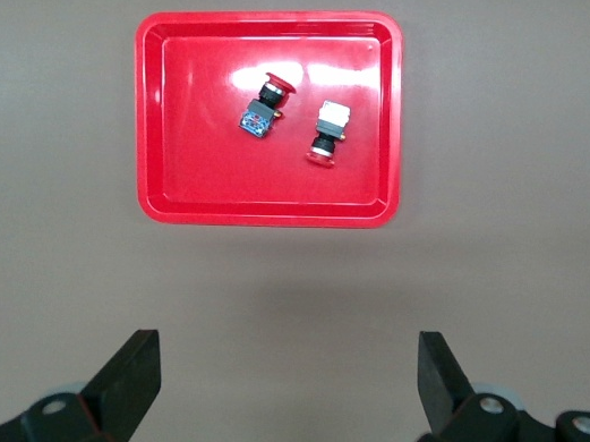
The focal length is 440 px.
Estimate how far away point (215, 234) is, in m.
0.585
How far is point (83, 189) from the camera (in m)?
0.590
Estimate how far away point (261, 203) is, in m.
0.579
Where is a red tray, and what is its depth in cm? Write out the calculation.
Position in the image: (207, 172)
Edges: (136, 119), (400, 119)
Size in pixels = 400 - 136 = 264 px
Physical size ≈ 33.0 cm
Distance from the camera = focal length · physical size / size in pixels = 440 · 33.0 / 264 = 55.0 cm
